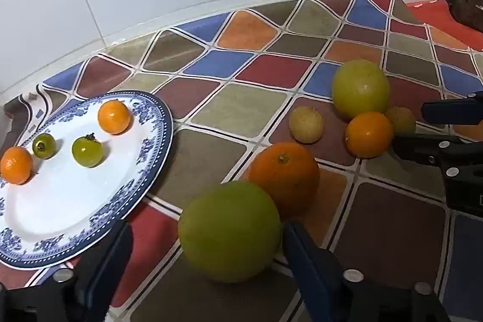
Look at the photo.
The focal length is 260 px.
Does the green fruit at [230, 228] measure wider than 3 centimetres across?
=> Yes
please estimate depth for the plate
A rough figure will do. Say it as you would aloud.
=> Nineteen centimetres
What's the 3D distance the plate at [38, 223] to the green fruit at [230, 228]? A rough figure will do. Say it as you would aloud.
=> Eighteen centimetres
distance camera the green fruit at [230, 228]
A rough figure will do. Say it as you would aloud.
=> Ten centimetres
